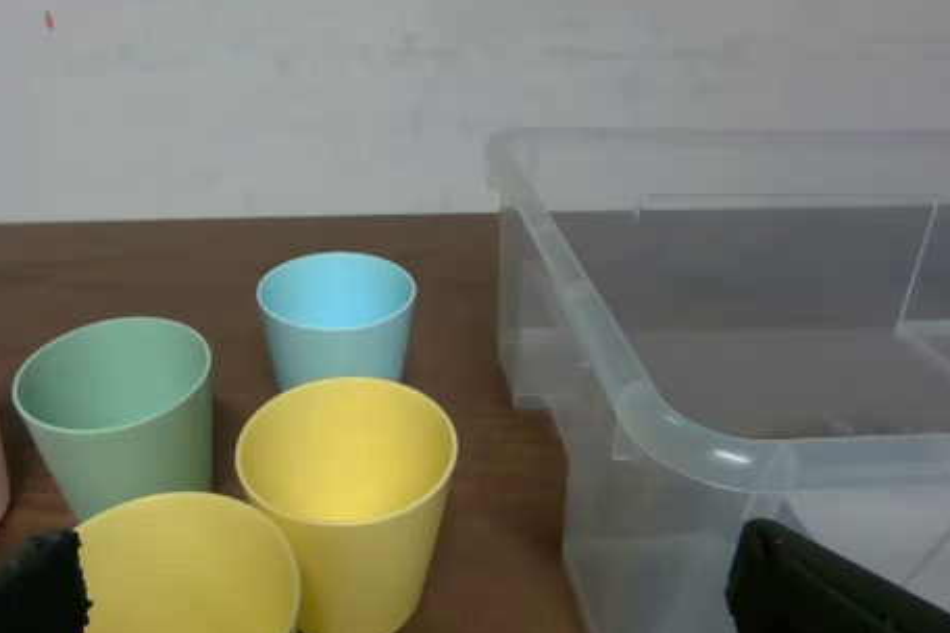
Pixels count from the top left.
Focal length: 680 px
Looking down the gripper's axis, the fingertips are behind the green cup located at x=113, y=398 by 0.194 m.
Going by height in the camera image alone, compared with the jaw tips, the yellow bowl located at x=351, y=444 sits higher.
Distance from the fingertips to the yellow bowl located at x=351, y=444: 0.187 m.
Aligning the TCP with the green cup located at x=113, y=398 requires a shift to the left.
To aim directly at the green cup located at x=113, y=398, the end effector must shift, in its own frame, down.
